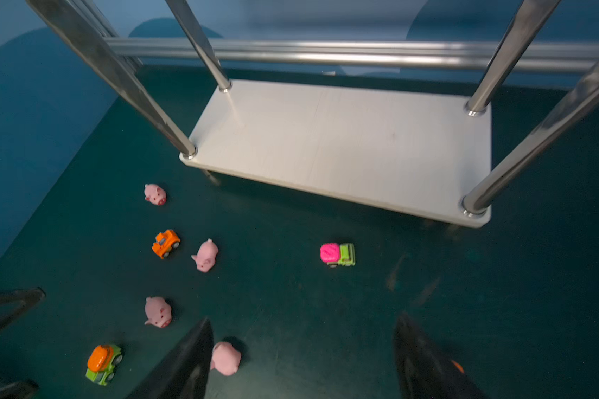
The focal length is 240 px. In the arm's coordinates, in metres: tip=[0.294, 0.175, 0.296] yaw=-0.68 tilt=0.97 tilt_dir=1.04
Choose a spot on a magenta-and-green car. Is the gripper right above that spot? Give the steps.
Magenta-and-green car: pixel (337, 254)
Going straight down, the gripper lands at: (334, 327)
Gap right in the image ~ 0.014 m
Gap up in the image ~ 0.090 m
Image right, in the arm's axes = (cos(yaw), sin(yaw)) = (cos(-0.68), sin(-0.68)) = (0.778, -0.629)
Image up, in the arm's axes = (-sin(yaw), cos(yaw)) = (0.629, 0.778)
Move = gap right * image right + gap up * image up = 0.014 * (0.778, -0.629) + 0.090 * (0.629, 0.778) = (0.068, 0.061) m
Target = tip + move = (0.294, 0.175) + (0.068, 0.061) = (0.362, 0.236) m
Length of the move = sqrt(0.068**2 + 0.061**2) = 0.091 m
Lined up (within 0.02 m)? 0.091 >= 0.02, so no
